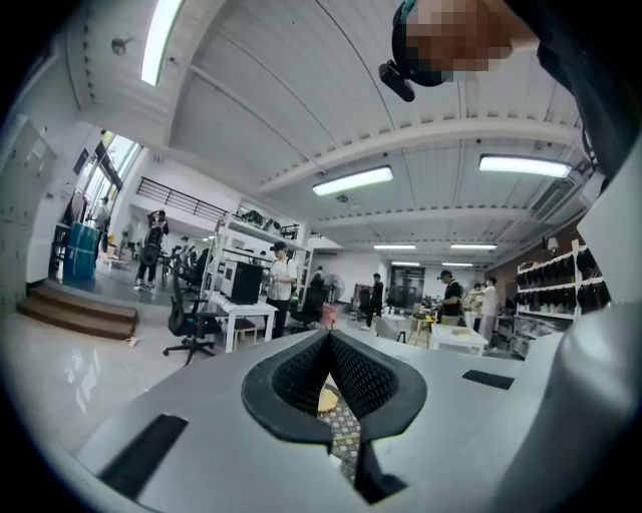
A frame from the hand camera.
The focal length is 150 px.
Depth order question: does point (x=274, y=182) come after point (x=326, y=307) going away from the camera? No
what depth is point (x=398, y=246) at About 4.32m
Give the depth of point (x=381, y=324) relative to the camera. About 2.12m
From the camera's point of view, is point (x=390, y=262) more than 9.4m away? No
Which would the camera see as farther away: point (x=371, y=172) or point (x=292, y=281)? Point (x=292, y=281)
